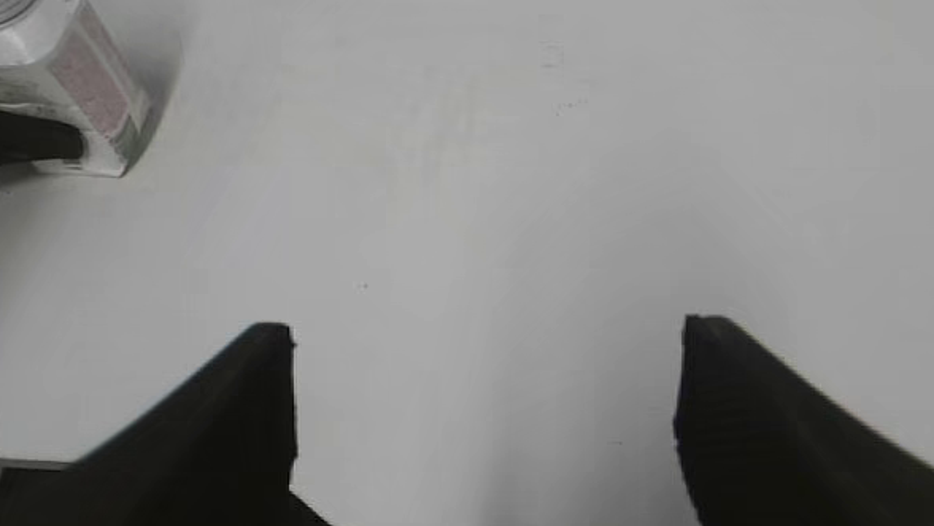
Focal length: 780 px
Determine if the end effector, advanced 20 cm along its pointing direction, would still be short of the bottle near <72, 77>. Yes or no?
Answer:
yes
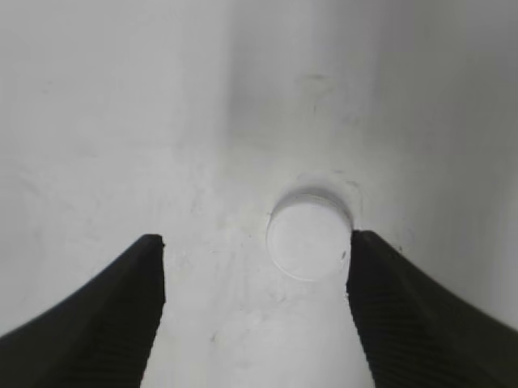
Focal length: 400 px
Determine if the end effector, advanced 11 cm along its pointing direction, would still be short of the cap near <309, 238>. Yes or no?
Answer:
no
